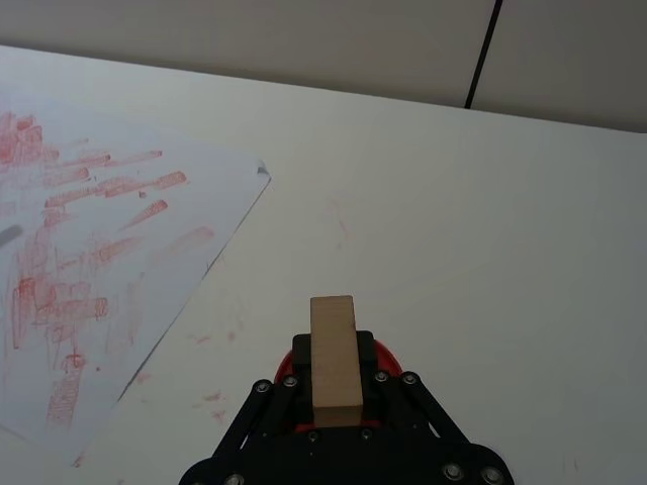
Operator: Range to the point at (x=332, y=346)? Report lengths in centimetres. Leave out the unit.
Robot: 15.3
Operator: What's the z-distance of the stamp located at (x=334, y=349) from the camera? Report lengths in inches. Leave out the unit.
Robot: 6.0
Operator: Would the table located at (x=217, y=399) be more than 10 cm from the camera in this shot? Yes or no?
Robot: yes
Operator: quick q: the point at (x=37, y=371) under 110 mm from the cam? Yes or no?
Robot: no
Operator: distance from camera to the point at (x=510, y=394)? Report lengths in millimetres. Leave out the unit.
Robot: 194
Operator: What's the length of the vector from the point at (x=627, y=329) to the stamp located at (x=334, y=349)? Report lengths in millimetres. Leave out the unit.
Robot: 170
